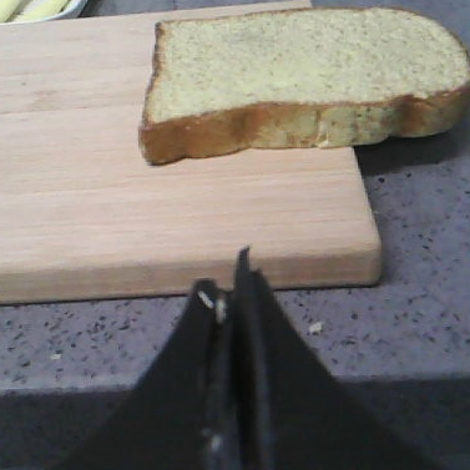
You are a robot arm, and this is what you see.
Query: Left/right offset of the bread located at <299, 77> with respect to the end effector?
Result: 3.1 centimetres right or so.
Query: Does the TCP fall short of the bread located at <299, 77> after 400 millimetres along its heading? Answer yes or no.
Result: no
